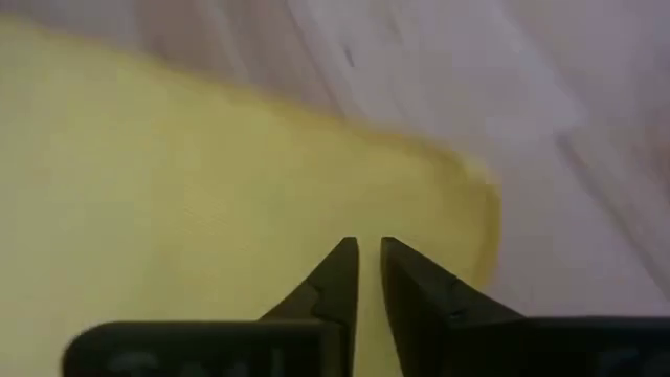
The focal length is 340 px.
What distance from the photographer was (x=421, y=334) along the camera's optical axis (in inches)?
2.77

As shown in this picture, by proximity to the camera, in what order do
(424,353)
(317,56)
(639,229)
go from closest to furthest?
1. (424,353)
2. (639,229)
3. (317,56)

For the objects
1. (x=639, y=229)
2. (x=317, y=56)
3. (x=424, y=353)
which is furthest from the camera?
(x=317, y=56)

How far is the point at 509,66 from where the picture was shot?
0.528ft

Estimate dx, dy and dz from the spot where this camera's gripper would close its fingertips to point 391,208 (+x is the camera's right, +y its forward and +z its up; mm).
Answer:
(12, 34, 11)

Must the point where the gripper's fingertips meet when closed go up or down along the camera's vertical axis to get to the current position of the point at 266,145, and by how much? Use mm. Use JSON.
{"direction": "up", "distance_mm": 39}

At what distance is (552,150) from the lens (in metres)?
0.147

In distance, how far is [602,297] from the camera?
0.420 feet

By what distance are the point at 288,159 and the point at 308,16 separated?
8.1cm

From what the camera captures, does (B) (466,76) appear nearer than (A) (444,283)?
No

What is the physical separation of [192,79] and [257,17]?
4.8 centimetres

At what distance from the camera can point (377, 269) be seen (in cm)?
13.5

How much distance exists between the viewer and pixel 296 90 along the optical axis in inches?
6.46

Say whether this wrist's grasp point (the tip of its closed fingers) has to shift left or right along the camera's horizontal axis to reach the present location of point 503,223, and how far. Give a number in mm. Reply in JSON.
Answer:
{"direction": "right", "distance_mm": 58}

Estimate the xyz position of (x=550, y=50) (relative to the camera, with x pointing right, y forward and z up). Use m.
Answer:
(0.102, 0.162, 0.067)

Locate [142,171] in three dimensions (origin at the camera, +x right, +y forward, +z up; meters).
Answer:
(-0.090, 0.157, 0.009)

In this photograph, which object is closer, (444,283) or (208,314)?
(444,283)

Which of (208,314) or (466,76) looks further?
(466,76)

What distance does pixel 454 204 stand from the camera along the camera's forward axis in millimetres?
142

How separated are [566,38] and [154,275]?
0.719 feet

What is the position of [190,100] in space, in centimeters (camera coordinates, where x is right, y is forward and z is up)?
(-7.2, 16.7, 4.5)

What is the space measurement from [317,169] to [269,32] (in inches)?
3.18

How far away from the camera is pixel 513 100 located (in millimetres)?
155

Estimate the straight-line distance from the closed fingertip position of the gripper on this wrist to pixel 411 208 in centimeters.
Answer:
4.1

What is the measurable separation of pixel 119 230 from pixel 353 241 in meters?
0.112

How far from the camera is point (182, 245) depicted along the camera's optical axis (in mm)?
145

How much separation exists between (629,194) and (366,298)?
0.117 metres
